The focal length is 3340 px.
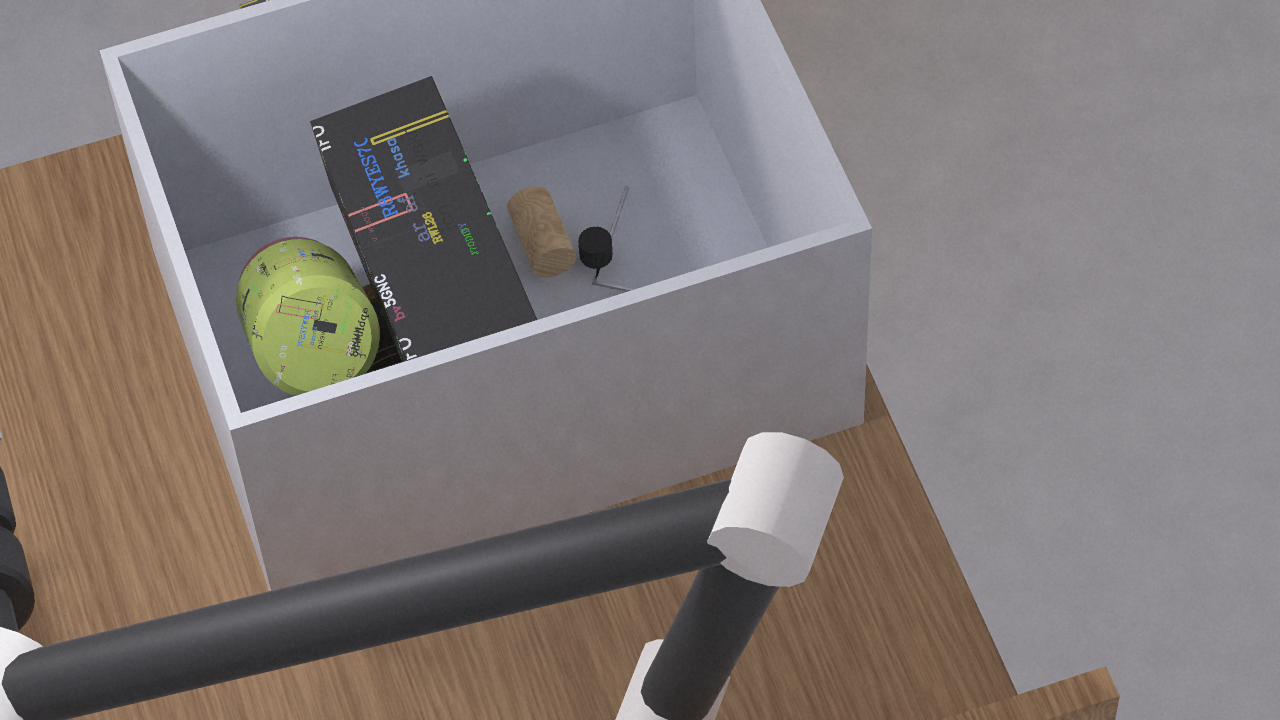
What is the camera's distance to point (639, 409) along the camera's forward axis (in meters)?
2.075

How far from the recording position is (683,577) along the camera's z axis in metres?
2.126

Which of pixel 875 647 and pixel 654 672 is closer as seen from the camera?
pixel 654 672

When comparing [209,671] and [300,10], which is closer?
[209,671]

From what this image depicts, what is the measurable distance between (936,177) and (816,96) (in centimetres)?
14.7

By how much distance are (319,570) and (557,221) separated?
30.7 centimetres

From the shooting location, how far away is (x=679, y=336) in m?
2.023

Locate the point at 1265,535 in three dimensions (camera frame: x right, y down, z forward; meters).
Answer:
(0.545, 0.153, 2.914)

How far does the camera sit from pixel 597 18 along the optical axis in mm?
2226

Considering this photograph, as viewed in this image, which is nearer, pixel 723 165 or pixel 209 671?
pixel 209 671

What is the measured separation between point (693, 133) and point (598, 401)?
327mm

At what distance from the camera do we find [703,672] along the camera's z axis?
186.4 cm

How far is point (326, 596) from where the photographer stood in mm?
1782

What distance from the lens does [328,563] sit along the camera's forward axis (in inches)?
82.43

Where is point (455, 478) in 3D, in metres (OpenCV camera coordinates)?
(-0.114, 0.073, 2.065)

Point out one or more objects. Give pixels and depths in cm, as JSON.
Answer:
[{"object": "jar", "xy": [306, 315], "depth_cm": 201.6}, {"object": "box", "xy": [420, 221], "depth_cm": 205.0}]

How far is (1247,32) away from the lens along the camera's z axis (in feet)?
10.557

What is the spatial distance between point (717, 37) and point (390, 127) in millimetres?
252
